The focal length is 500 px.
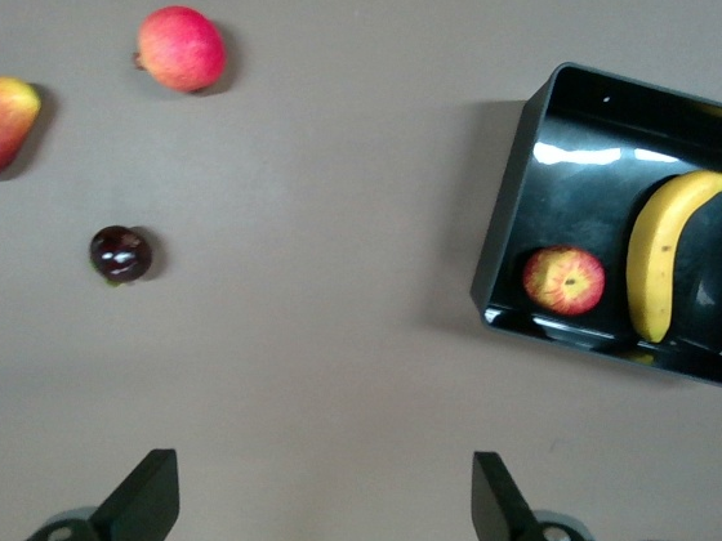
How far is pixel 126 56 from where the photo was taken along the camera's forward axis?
52.8cm

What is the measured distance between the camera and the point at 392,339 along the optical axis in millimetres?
567

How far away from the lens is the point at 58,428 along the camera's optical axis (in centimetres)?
58.6

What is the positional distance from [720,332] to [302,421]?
19.19 inches

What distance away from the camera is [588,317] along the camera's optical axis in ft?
1.842

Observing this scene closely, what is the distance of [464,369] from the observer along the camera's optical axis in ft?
1.873

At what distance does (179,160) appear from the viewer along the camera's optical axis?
541 millimetres

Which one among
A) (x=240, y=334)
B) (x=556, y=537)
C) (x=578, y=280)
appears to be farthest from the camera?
(x=240, y=334)

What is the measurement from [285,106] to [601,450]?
0.533 meters

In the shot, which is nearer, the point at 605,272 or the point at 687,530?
the point at 605,272

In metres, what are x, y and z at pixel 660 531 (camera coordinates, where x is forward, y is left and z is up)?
(0.595, -0.365, -0.318)

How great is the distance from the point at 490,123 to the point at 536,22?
109 mm

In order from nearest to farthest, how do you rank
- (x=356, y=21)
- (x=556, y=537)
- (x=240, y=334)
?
(x=556, y=537) < (x=356, y=21) < (x=240, y=334)

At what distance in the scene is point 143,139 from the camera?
539 millimetres

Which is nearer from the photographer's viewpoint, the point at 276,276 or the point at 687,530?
the point at 276,276

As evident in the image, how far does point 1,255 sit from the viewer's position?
0.558 metres

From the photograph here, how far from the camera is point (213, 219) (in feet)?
1.803

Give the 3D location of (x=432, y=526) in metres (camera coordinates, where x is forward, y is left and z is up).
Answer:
(0.598, -0.088, -0.314)

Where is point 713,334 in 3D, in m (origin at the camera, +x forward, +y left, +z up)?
(0.562, -0.399, -0.072)

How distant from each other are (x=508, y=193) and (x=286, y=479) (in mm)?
415

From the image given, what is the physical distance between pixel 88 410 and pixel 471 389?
0.454m

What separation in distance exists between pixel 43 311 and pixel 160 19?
34.8cm
